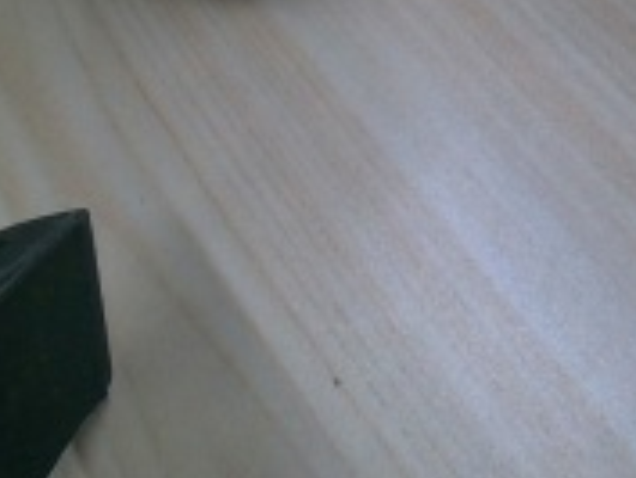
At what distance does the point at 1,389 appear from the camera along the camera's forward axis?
8.0 cm

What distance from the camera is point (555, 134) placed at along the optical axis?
147 millimetres

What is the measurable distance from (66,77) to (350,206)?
67 millimetres

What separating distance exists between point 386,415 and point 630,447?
4.0 cm

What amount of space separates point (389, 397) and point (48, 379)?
59 millimetres

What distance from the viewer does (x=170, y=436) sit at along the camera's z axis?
13.3 centimetres

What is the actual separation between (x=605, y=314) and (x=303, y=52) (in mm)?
80

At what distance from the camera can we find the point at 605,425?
124mm

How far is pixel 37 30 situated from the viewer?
17.2 centimetres

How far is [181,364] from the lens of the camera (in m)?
0.137

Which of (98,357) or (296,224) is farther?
(296,224)

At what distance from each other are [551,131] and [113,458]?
0.097m

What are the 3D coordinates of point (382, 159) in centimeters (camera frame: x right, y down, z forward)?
(1.3, -1.5, 14.9)

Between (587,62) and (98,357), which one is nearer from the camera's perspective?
(98,357)

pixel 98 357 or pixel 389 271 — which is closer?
pixel 98 357

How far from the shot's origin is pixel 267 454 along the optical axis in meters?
0.129

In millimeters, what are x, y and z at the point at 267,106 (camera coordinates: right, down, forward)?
(-10, -27, 158)

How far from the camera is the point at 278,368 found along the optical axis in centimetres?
13.5

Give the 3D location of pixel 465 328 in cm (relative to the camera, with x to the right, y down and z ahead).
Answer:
(2.6, 1.5, 13.4)

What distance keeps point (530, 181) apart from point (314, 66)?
0.050 metres

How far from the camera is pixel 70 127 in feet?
0.526
